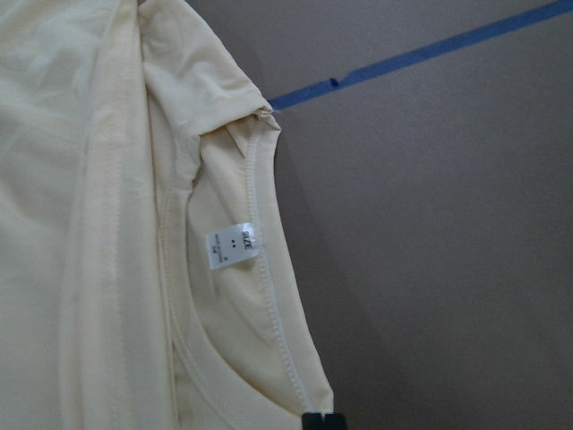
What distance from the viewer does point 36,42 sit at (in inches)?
12.43

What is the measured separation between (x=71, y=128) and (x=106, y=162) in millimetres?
53

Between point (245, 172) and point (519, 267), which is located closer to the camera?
point (519, 267)

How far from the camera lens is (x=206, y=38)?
0.883 feet

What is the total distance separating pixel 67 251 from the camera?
0.24 meters

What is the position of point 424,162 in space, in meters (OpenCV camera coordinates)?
(0.075, -0.028, 0.227)

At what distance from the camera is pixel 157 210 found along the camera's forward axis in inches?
9.60

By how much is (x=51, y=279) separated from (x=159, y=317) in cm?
8.1

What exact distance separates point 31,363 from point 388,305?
196mm

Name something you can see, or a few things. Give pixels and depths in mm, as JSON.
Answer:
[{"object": "label", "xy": [233, 245], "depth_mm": 226}]

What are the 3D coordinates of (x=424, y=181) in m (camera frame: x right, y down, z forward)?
(0.074, -0.017, 0.224)

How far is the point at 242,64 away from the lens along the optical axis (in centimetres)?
27.9

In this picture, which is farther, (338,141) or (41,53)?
(41,53)

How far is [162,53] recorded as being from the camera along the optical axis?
0.28 metres

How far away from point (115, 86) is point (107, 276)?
12.6cm

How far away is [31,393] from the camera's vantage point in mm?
222

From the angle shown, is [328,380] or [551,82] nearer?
[328,380]

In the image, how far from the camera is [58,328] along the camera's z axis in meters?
0.23
